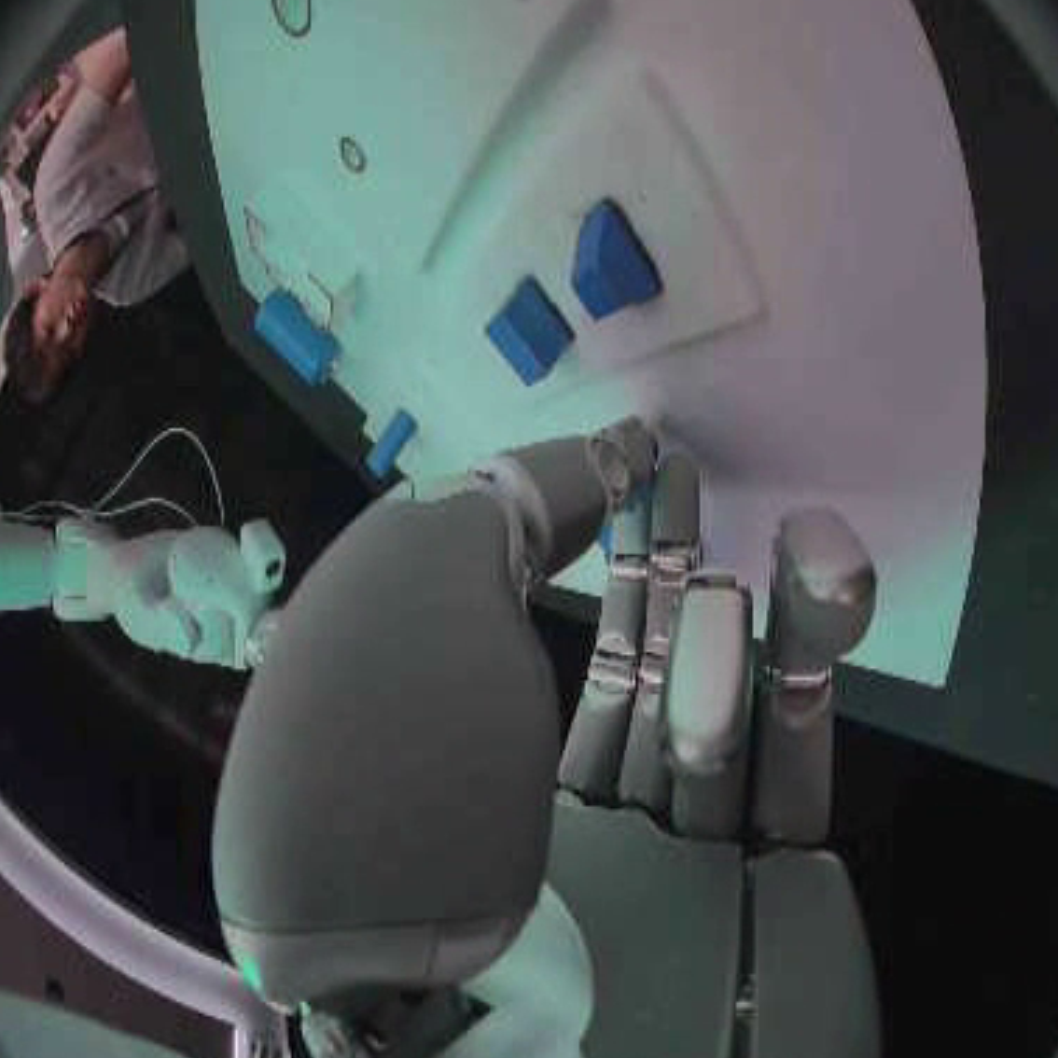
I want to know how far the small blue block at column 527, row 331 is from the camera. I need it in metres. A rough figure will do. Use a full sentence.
From the lens, the small blue block at column 527, row 331 is about 0.10 m away.
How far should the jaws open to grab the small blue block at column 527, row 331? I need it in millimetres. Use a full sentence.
Edge to edge, the small blue block at column 527, row 331 spans 20 mm.
